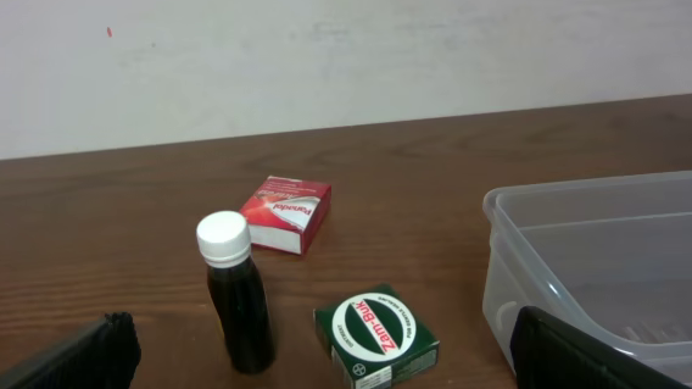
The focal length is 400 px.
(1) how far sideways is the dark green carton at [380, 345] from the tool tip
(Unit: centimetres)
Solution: It comes to 4.2 centimetres to the right.
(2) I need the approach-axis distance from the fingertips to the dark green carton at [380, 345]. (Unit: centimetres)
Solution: Around 11.1 centimetres to go.
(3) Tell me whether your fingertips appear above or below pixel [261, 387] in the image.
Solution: In the image, the fingertips are above pixel [261, 387].
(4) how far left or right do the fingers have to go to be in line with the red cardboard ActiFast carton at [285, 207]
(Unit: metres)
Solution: It comes to 0.029 metres to the left.
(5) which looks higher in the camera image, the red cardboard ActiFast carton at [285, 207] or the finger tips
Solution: In the camera image, the red cardboard ActiFast carton at [285, 207] appears higher than the finger tips.
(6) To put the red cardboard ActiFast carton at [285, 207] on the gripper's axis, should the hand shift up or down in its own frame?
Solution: Move the gripper down.
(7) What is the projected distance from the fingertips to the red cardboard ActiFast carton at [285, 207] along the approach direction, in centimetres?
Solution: The red cardboard ActiFast carton at [285, 207]: 26.1 centimetres.
